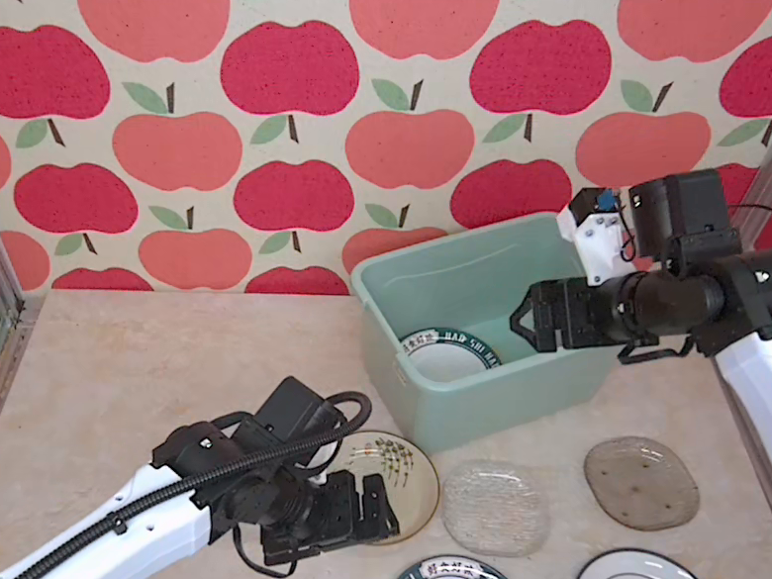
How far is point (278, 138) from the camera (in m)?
1.050
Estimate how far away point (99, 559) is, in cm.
48.1
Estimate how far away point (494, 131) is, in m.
1.046
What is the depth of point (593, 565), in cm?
91.3
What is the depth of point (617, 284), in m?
0.640
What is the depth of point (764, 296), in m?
0.490
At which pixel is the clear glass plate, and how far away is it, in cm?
(498, 509), 98.8 cm
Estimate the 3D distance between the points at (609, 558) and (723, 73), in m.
0.664
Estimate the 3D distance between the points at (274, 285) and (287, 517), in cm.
66.8
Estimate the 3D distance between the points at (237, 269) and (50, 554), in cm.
81.2
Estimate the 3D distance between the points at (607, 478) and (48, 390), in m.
0.836
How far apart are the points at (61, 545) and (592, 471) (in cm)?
76.9
